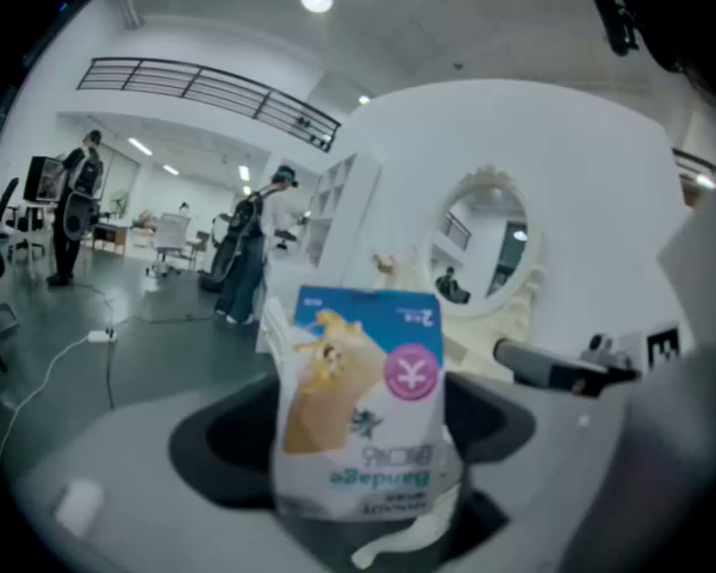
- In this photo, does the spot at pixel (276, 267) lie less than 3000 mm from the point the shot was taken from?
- yes
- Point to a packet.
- (361, 398)
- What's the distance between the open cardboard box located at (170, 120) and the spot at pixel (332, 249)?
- I can't see the open cardboard box here.
